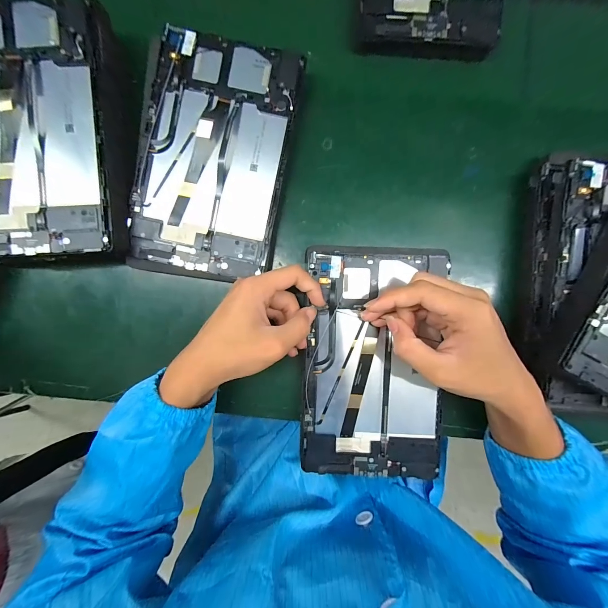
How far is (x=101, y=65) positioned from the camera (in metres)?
0.272

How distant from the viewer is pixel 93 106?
10.58 inches

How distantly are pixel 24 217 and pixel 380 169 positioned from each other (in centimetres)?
36.7

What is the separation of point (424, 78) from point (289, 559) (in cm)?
50.0

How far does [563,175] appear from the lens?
0.281 metres

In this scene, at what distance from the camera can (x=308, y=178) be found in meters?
0.325

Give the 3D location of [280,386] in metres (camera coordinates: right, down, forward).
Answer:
(-0.027, 0.095, 0.325)

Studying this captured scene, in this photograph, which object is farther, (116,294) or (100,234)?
(116,294)

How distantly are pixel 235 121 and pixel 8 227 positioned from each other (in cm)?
24.5

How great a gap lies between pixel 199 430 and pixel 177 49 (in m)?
0.387

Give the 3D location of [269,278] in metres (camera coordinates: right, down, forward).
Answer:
(-0.032, -0.023, 0.261)

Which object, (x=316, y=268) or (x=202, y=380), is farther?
(x=316, y=268)

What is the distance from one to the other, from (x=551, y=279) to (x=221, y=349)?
13.12 inches

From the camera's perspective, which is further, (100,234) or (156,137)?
(156,137)

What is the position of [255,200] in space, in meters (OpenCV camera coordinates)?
(-0.052, -0.110, 0.299)

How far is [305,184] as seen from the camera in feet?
1.067

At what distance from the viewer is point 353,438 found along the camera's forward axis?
31.1 centimetres

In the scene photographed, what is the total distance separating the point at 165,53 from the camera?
291 millimetres

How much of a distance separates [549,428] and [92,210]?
1.550 ft

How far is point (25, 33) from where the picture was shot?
0.264 m

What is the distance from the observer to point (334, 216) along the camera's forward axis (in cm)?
32.6
